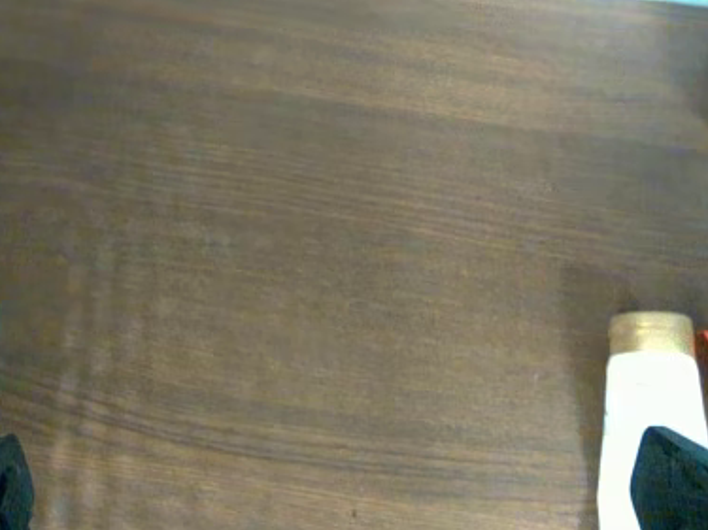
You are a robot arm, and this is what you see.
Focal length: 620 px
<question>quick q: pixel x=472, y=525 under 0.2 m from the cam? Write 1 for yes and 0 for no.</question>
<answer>0</answer>
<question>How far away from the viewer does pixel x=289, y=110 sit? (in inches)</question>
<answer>19 in.</answer>
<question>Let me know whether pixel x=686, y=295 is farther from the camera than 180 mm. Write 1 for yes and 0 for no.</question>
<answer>1</answer>
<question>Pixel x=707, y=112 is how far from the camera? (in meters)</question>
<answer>0.50 m.</answer>
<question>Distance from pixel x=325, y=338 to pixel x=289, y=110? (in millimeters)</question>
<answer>184 mm.</answer>
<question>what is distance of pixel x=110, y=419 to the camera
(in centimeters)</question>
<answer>39 cm.</answer>
